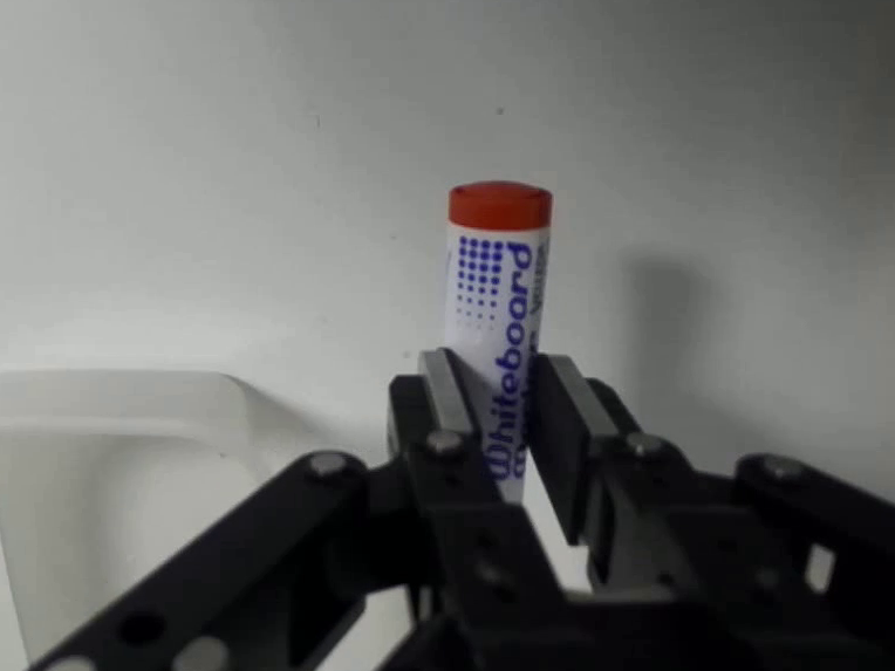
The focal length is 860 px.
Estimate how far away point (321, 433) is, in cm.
26.6
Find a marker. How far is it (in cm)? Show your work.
Location: (499, 210)
Opposite edges: (444, 336), (537, 344)
Size in pixels = √((537 − 444)² + (344 − 336)²) = 93 px
Physical size ≈ 1.8 cm
Depth = focal length × physical size ÷ size in pixels = 860 × 1.8 ÷ 93 = 16.6 cm
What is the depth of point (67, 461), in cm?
26.7
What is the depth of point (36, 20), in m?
0.214
